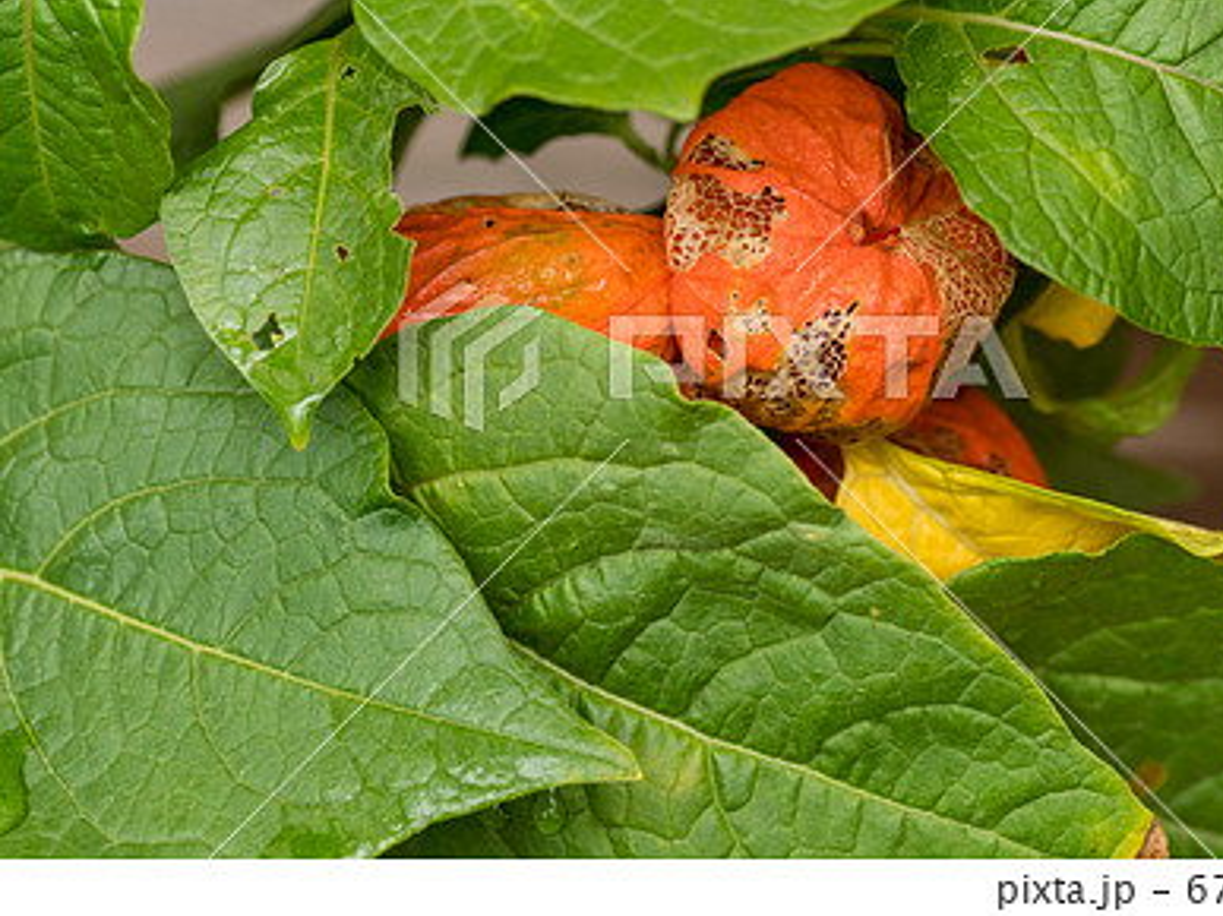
- lens-to-green leaf at (718, 620) distance (centimetres): 29
- line length the orange physalis husk at (823, 257) to the green leaf at (718, 620) (centimetres): 5
- range to the surface at (810, 4) (centimetres): 25
